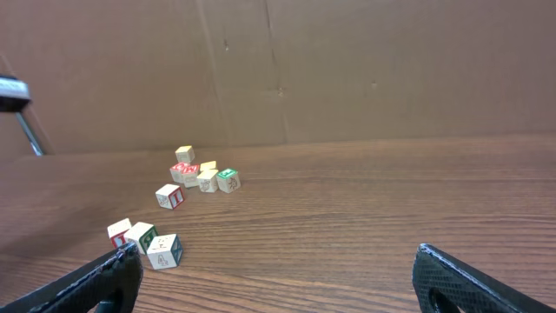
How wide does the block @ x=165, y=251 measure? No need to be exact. Around 42 millimetres
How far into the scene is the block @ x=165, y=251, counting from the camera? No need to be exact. Around 343 millimetres
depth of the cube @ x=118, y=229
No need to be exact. Around 396 millimetres
